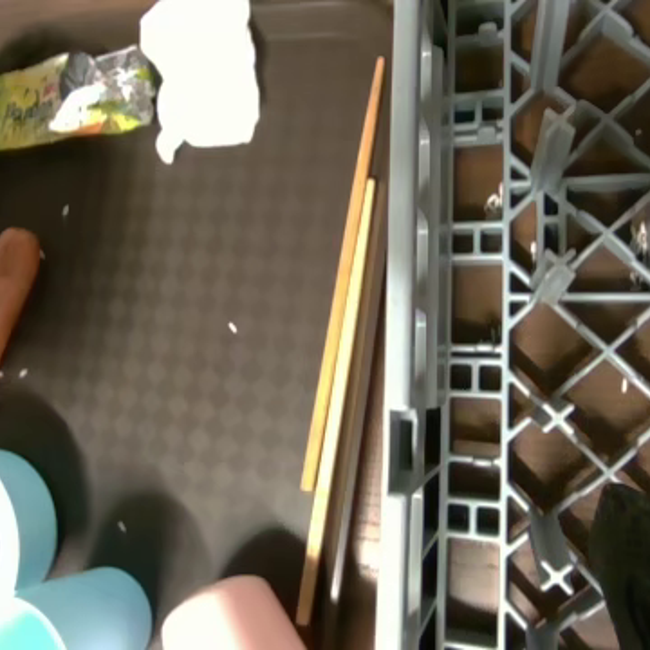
(1) Needed: the hand-frame displacement taking the fingertips to the tissue near <197, 46>. Roughly is fine. Answer in a sentence.
Solution: Shift 6 centimetres left, 8 centimetres up and 31 centimetres forward.
